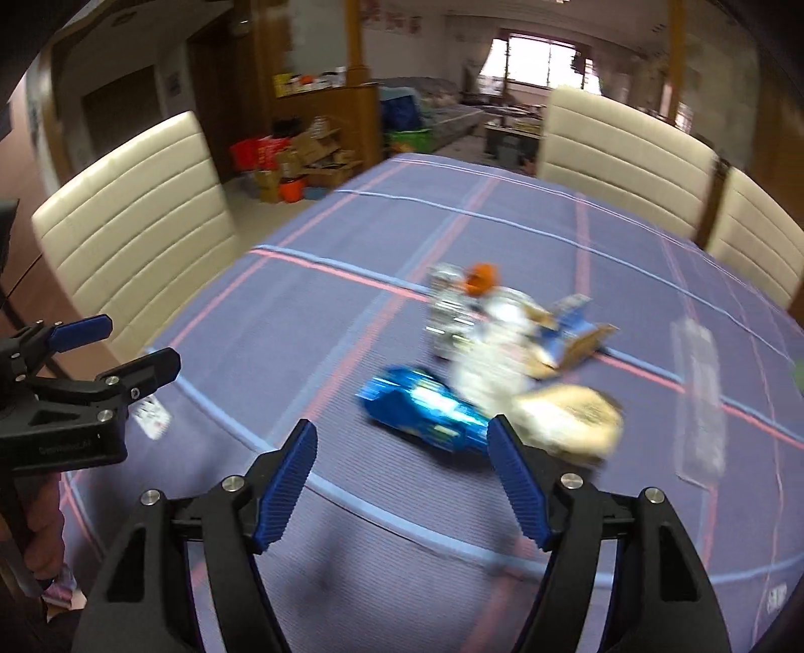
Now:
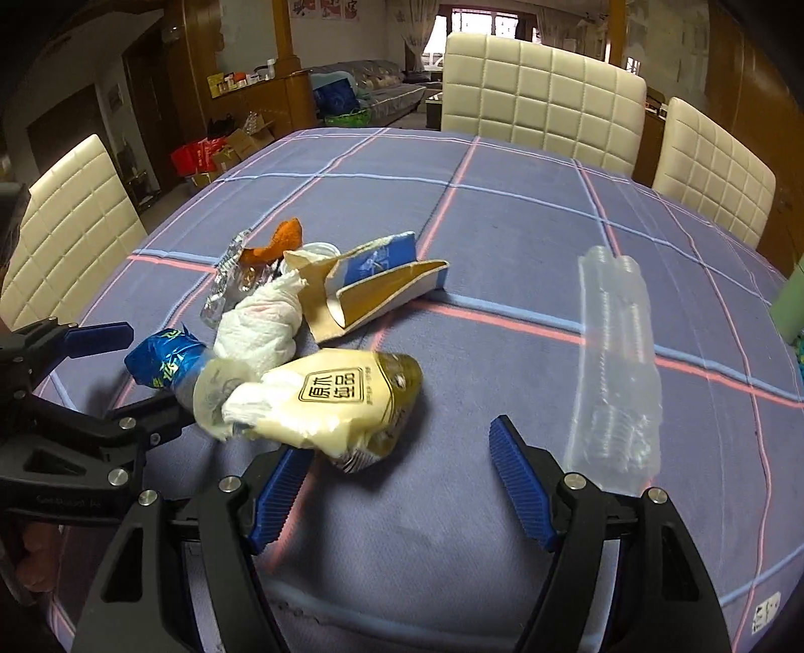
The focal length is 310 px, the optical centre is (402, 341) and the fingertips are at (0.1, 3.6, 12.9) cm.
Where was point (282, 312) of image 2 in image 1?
[525, 355]
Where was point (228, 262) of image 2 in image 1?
[447, 293]
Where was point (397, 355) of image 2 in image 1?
[605, 393]
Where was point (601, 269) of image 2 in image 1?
[692, 338]
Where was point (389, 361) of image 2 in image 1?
[610, 399]
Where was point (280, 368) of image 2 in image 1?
[537, 400]
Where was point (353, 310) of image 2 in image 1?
[565, 356]
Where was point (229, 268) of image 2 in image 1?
[455, 301]
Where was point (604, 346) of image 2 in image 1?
[692, 393]
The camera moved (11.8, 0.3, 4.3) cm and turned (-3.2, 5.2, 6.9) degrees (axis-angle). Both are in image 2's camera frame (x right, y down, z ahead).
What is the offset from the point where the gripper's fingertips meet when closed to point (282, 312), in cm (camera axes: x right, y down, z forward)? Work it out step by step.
Same point in image 1: (525, 355)
Lens distortion: too large to triangulate
Estimated depth ≈ 14.5 cm
Right of the camera ≈ -6.0 cm
Down from the camera ≈ -1.4 cm
Offset = (right, down, depth) - fingertips = (-6.0, -1.4, 14.5) - (0.1, 3.6, 12.9) = (-6.1, -5.0, 1.6) cm
If I closed now, would that point be between the fingertips? no
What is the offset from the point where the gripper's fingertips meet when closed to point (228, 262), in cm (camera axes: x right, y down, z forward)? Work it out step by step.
Same point in image 1: (447, 293)
Lens distortion: too large to triangulate
Estimated depth ≈ 16.8 cm
Right of the camera ≈ -10.9 cm
Down from the camera ≈ -5.0 cm
Offset = (right, down, depth) - fingertips = (-10.9, -5.0, 16.8) - (0.1, 3.6, 12.9) = (-11.0, -8.6, 3.9) cm
If I closed now, would that point be between the fingertips? no
